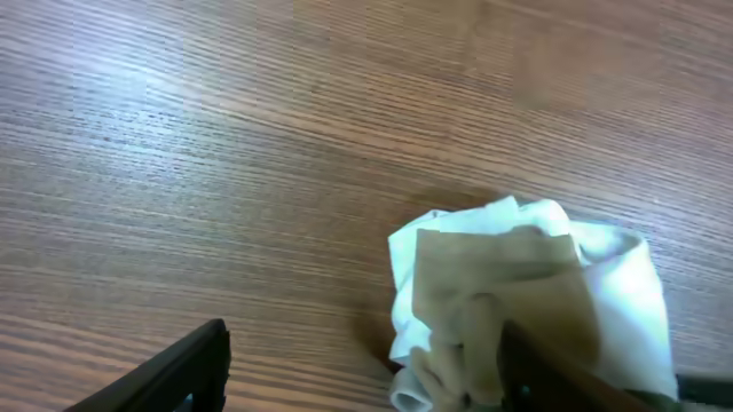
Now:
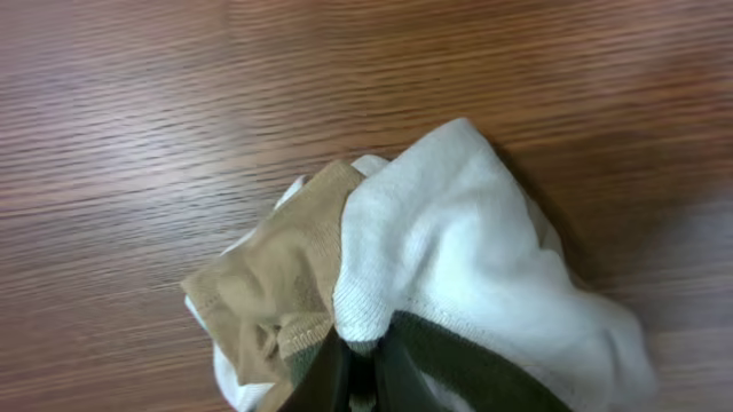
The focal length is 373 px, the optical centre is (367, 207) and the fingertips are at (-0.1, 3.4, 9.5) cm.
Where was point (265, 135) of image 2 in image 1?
[457, 142]
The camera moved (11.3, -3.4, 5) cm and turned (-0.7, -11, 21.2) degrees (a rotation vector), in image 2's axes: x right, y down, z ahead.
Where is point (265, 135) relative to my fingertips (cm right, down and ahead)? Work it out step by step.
Same point in image 1: (457, 142)
Lens distortion: small
Without the rotation = (457, 142) rotated by (0.7, 11, -21.2) degrees = (503, 90)
Shift in x = 503 − 265 = 238 px
Pixels from centre = 503 − 367 = 136 px
Depth = (focal length × move right − pixels from centre × move ahead) ÷ shift = (373 × 11.3 − 136 × 5) ÷ 238 = (4214.9 − 680) ÷ 238 = 3534.9 ÷ 238 = 14.9 cm
Right of the camera = (x − centre x) × depth ÷ focal length = (265 − 367) × 14.9 ÷ 373 = -4.1 cm
Down from the camera = (y − centre y) × depth ÷ focal length = (135 − 207) × 14.9 ÷ 373 = -2.9 cm
Offset = (right, down, depth) − fingertips = (-4.1, -2.9, 14.9) − (-0.1, 3.4, 9.5) = (-4.0, -6.3, 5.4) cm
Between the fingers? no
